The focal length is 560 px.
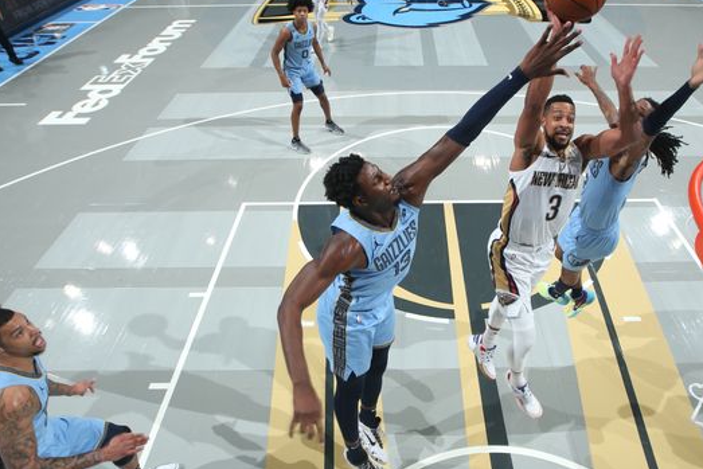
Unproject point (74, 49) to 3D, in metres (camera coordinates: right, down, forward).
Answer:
(-5.22, -3.54, 11.01)

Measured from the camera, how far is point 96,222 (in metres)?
6.25

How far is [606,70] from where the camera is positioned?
9258 millimetres

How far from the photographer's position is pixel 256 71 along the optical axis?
975 cm

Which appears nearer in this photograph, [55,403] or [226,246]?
[55,403]

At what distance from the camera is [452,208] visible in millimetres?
6027

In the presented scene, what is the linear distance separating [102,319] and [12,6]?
33.0ft

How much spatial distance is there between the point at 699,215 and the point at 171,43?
10.5 m

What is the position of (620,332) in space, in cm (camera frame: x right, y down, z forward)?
(223, 81, 446)

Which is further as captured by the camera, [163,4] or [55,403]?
[163,4]

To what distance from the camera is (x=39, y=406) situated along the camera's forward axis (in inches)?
111

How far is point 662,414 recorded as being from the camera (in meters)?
3.84

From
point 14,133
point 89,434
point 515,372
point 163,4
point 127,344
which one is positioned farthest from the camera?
point 163,4

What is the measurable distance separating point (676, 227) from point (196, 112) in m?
6.62

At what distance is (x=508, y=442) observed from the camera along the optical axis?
3.76m

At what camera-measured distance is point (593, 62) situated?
9564 millimetres

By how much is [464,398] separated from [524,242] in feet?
4.14

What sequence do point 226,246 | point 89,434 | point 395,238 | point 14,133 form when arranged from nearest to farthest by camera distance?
point 395,238 < point 89,434 < point 226,246 < point 14,133

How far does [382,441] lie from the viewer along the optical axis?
3841 millimetres

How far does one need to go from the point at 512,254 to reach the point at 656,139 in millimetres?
1495

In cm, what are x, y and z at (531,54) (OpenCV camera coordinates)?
(83, -83, 247)

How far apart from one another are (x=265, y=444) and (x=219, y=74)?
287 inches

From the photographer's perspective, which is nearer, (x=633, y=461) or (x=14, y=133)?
(x=633, y=461)
